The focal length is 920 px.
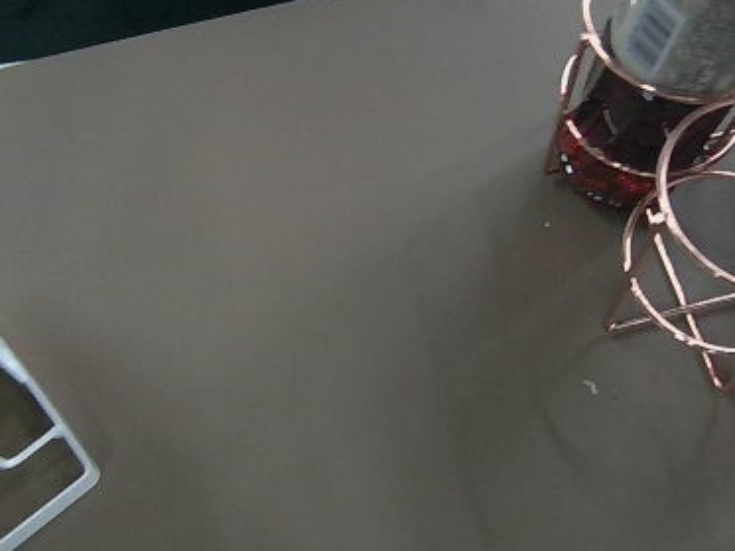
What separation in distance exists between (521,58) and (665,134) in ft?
0.46

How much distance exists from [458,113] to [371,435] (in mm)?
180

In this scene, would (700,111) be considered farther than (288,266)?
No

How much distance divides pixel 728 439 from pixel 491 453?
108 mm

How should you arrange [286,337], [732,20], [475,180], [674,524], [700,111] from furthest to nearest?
[475,180], [286,337], [674,524], [700,111], [732,20]

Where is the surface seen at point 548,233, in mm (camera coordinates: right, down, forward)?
(90, -21, 454)

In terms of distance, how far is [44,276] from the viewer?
17.80 inches

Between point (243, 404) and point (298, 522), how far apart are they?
60mm

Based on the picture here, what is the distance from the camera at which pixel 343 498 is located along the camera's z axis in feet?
1.32

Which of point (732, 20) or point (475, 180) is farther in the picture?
point (475, 180)

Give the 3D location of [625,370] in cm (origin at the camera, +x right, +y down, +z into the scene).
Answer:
(12.0, 4.5, 42.3)

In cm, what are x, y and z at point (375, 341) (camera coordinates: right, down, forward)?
(0.4, 3.1, 43.2)

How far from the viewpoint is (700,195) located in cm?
46.1

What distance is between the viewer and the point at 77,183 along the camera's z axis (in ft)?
1.55

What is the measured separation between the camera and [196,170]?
18.70 inches

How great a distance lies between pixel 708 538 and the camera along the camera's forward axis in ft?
1.28

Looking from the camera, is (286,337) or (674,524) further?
(286,337)

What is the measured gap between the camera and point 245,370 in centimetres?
42.8

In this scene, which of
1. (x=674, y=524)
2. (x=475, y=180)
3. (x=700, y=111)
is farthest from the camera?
(x=475, y=180)

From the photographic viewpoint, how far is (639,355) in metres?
0.43

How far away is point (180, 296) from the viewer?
44.5 centimetres

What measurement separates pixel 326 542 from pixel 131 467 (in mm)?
93

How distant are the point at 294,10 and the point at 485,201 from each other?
16.0 centimetres
